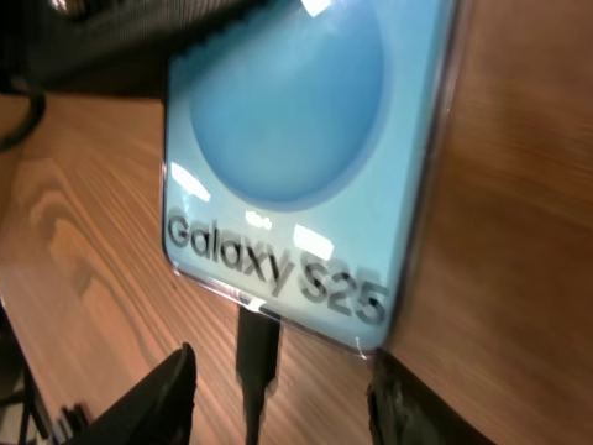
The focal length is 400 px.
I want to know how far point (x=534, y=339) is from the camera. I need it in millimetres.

176 millimetres

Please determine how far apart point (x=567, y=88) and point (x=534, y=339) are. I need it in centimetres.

11.3 centimetres

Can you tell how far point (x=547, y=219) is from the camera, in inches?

7.1 inches

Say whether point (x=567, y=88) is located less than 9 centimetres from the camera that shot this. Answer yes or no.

no

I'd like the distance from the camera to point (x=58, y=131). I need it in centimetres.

53.3 centimetres

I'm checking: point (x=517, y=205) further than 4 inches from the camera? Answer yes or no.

yes

